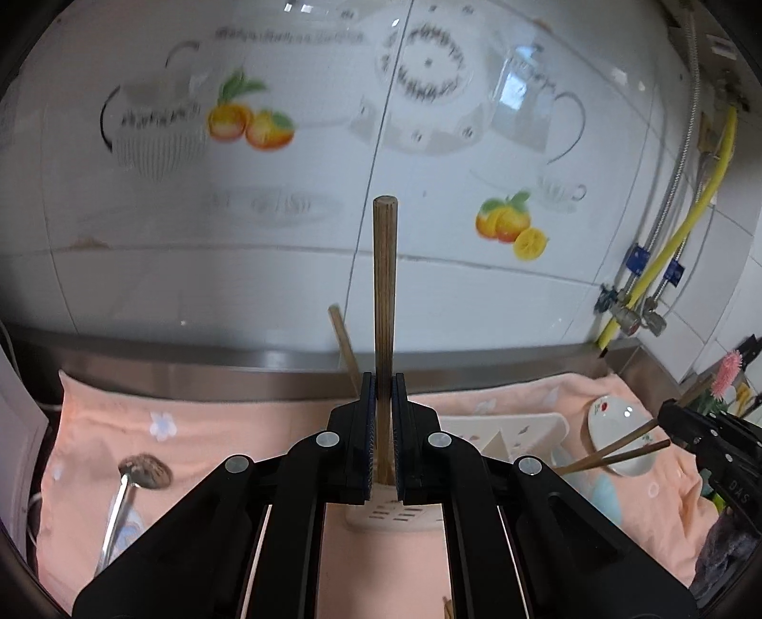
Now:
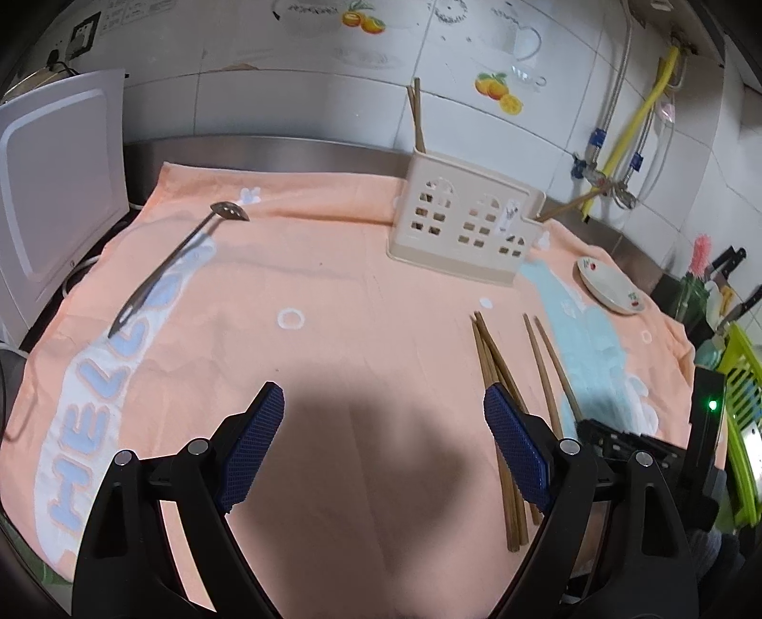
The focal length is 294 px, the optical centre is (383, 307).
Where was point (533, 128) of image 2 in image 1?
[557, 270]
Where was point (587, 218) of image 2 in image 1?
[604, 351]
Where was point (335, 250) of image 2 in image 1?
hidden
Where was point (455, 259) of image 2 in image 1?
[431, 526]
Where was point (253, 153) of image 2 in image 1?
[146, 376]
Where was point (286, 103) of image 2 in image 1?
[164, 300]
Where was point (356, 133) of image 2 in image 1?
[279, 336]
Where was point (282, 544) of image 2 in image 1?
out of view
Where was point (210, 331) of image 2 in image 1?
out of view
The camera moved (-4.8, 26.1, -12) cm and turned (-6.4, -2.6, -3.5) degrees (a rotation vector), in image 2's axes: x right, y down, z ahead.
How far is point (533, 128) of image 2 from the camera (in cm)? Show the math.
Match in image 1: (557, 270)
Lens distortion: too large to triangulate
Estimated depth ≈ 41.0 cm
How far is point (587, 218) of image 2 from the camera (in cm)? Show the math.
Match in image 1: (604, 351)
Lens distortion: too large to triangulate
Estimated depth ≈ 52.8 cm
